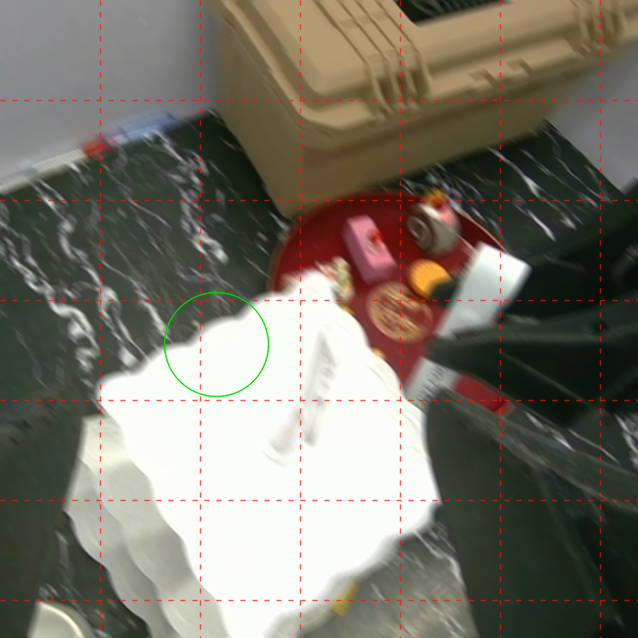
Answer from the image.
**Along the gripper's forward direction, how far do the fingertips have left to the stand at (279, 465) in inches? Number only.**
2.1

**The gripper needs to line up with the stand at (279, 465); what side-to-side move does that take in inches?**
right: 0.5

